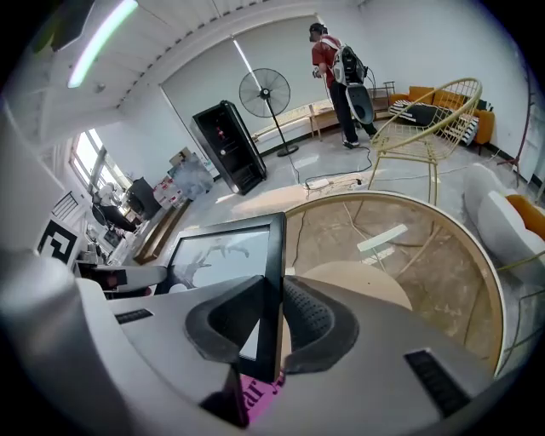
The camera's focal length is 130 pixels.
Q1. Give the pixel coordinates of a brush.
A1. I don't see the brush anywhere in the frame.

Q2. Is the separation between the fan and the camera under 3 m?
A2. Yep.

